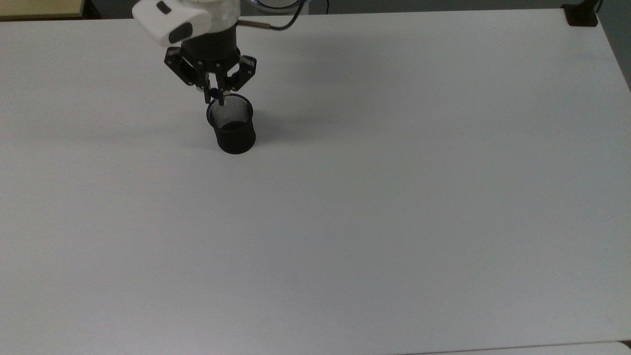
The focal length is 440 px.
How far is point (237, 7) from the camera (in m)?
0.551
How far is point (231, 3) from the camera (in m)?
0.532
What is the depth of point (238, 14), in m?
0.561
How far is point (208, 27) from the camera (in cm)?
53.7
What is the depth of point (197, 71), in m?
0.644
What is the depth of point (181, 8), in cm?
51.2
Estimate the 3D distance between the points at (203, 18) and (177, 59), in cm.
14.1
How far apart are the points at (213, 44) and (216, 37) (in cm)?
1.0
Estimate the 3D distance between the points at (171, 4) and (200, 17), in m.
0.036
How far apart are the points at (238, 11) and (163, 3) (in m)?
0.092
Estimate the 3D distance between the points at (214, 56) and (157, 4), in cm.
9.9
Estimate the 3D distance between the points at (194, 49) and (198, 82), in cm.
9.5
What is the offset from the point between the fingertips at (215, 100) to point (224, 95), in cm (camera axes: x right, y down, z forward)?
2.0, -0.4, -2.1
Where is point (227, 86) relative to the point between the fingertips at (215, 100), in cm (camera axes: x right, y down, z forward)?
2.9, -1.5, -4.0
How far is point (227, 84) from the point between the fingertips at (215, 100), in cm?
5.6
